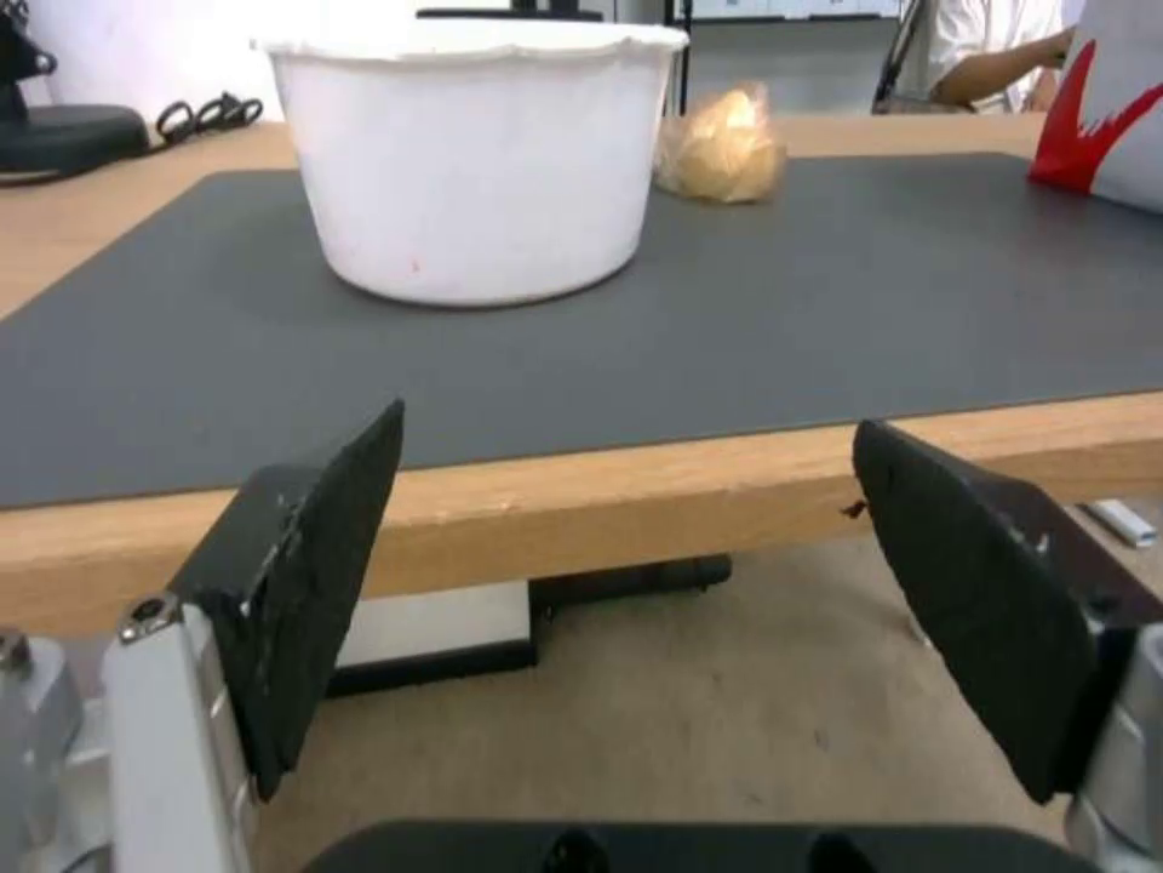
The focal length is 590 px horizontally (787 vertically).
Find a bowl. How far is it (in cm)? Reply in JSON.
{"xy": [473, 159], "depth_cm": 26.4}
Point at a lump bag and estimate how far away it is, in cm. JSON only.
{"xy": [722, 149], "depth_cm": 44.3}
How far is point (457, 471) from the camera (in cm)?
21.7
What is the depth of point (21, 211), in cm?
42.2
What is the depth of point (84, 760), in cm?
7.2
